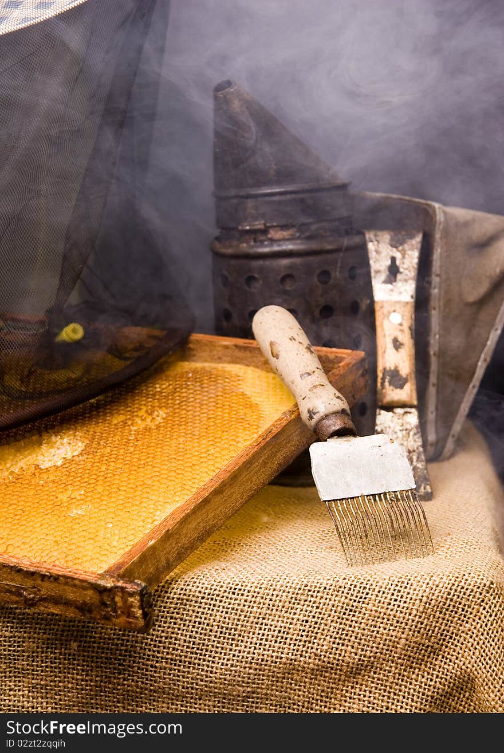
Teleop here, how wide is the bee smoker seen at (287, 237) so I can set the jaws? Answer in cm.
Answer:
11.6
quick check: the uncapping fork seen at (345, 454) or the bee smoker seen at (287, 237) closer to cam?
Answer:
uncapping fork
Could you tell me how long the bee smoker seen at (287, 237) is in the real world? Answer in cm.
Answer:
29.5
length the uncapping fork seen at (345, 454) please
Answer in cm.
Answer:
17.6
